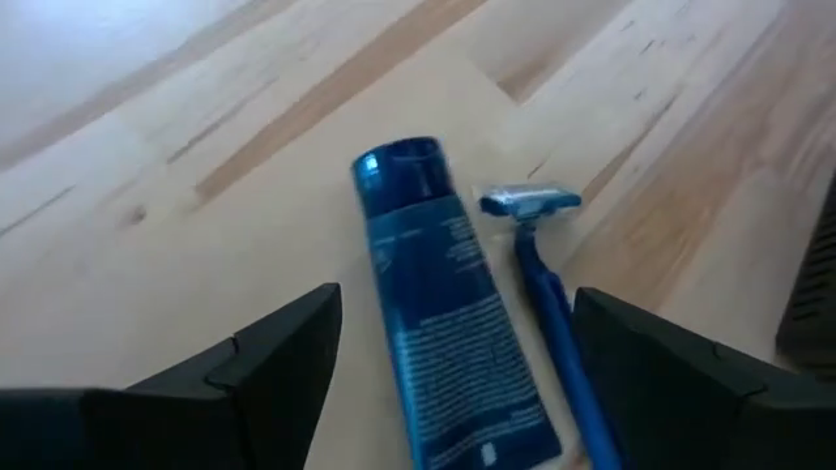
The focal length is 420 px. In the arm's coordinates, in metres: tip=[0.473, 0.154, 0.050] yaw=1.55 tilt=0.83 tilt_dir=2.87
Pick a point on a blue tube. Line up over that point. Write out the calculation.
Blue tube: at (443, 327)
Going straight down, the gripper lands at: (455, 315)
Offset right in the picture ~ -0.003 m
Offset up in the picture ~ -0.003 m
Picture right, in the arm's axes = (cos(yaw), sin(yaw)) = (cos(1.55), sin(1.55)) = (0.021, 1.000)
Picture up, in the arm's axes = (-sin(yaw), cos(yaw)) = (-1.000, 0.021)
Move = offset right * picture right + offset up * picture up = -0.003 * (0.021, 1.000) + (-0.003) * (-1.000, 0.021) = (0.003, -0.003) m
New position = tip + move = (0.473, 0.154) + (0.003, -0.003) = (0.476, 0.151) m
Length of the move = sqrt(0.003**2 + (-0.003)**2) = 0.004 m
Lined up before moving (within 0.02 m)? 0.004 < 0.02, so yes
